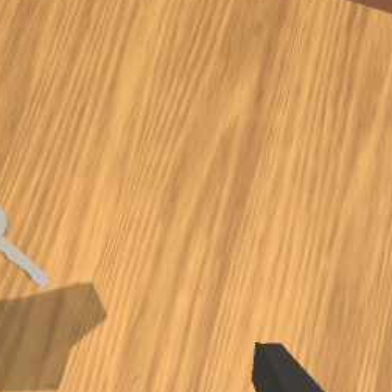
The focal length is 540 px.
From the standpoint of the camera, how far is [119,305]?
24.4 cm

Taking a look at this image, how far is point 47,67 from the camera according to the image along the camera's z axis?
0.893ft

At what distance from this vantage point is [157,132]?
10.75 inches

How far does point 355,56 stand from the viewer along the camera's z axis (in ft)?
1.01

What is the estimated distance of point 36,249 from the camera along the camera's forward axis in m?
0.24

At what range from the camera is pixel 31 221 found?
0.25 meters
